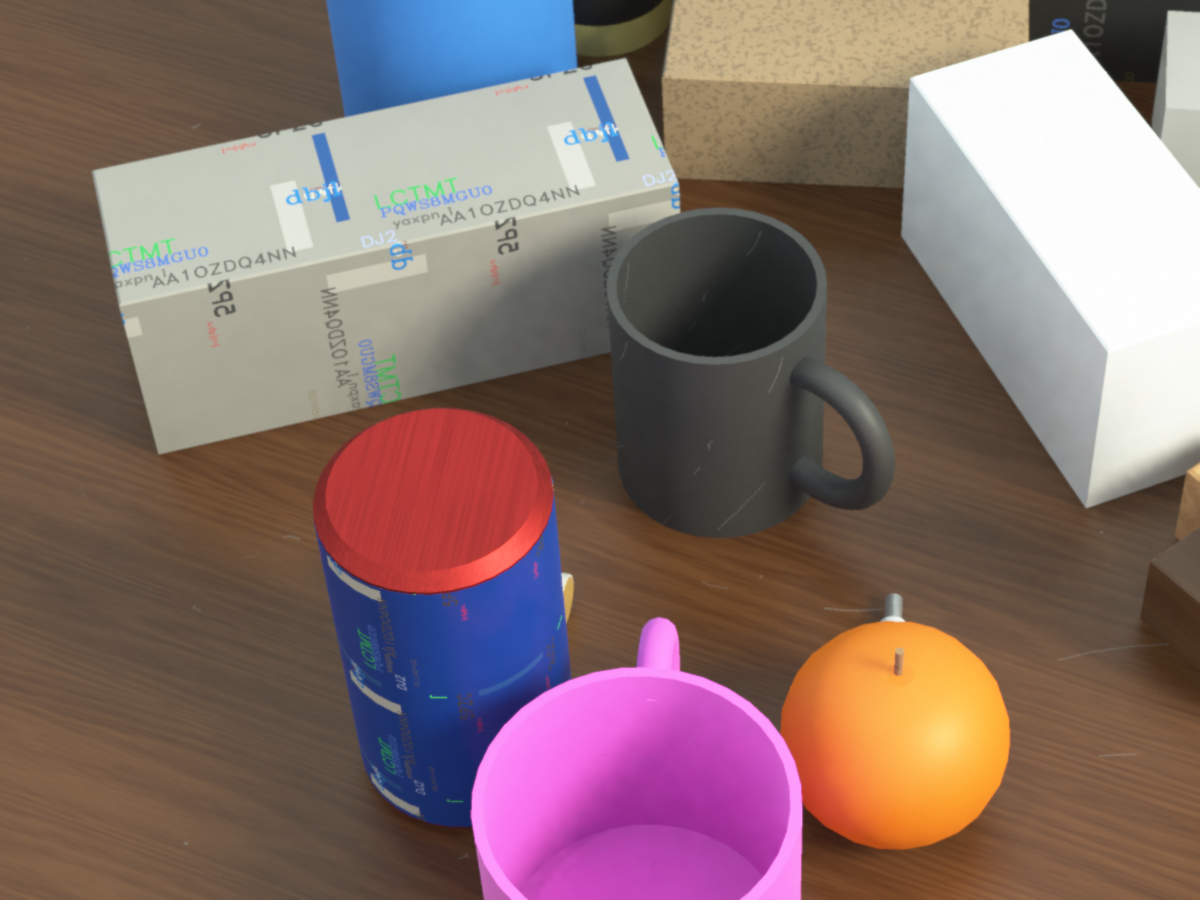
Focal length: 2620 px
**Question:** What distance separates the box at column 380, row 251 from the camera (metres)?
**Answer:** 0.846 metres.

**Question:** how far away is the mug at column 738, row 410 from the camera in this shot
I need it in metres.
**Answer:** 0.807 metres.

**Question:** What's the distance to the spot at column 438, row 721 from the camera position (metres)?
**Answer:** 0.738 metres.

